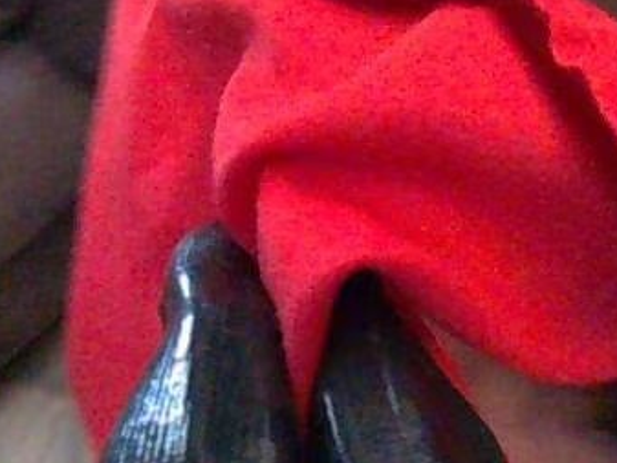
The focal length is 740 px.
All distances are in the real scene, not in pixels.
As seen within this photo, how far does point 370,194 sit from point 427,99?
0.011m

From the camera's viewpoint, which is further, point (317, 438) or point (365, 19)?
point (365, 19)

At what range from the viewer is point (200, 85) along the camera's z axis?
11.5 centimetres

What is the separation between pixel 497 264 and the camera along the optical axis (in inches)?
2.90

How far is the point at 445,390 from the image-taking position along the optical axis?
6.4 centimetres

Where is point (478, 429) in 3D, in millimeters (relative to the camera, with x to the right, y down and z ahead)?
(14, 17, 64)

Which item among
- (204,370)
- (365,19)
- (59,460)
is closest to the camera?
(204,370)

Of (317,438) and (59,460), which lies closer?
(317,438)

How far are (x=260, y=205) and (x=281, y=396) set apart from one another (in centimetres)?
2.0

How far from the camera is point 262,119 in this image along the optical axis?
3.07 inches

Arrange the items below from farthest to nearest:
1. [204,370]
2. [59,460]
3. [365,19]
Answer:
[59,460] → [365,19] → [204,370]

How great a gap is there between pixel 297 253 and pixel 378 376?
13 millimetres

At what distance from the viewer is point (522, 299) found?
0.240 ft

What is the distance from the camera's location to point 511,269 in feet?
0.242

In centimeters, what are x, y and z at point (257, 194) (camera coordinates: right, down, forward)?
(-0.5, -0.4, 7.5)

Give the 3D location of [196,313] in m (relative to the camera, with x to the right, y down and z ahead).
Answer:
(-0.010, 0.007, 0.065)

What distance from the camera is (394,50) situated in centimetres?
7.6

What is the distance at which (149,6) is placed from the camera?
0.397ft

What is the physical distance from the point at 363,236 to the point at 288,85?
0.024 meters

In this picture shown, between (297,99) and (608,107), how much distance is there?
30 millimetres

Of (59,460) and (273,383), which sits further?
(59,460)

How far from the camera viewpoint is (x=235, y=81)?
0.091 m
